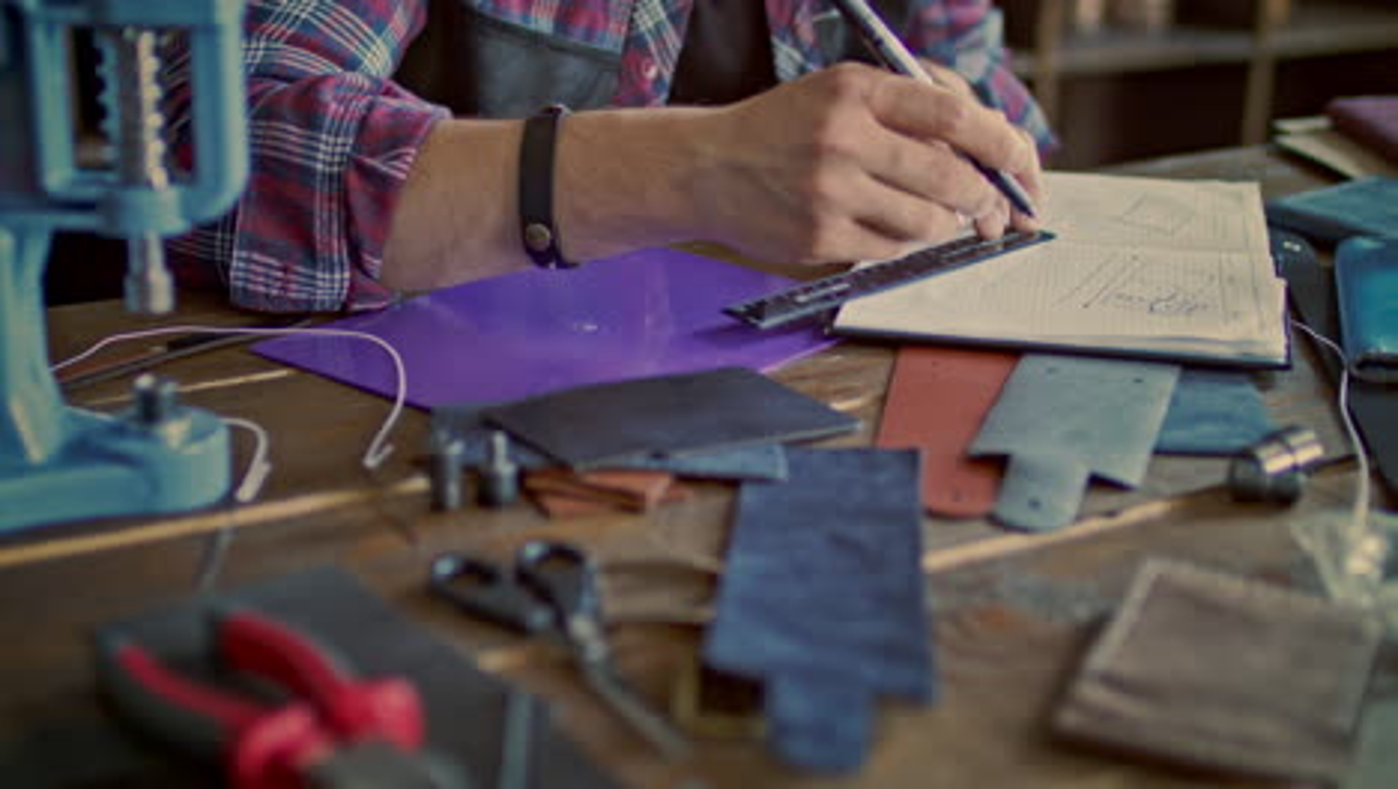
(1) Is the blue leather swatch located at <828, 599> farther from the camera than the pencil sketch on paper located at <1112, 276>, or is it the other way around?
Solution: The pencil sketch on paper.
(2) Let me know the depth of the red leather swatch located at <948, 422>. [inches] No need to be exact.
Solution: 35 in.
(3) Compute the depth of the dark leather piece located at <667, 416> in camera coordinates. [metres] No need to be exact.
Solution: 0.87 m.
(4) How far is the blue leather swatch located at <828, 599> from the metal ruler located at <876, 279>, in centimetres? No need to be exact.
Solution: 33 cm.
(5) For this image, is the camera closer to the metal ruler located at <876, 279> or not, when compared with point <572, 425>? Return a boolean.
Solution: False
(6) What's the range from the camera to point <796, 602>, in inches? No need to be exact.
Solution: 29 in.
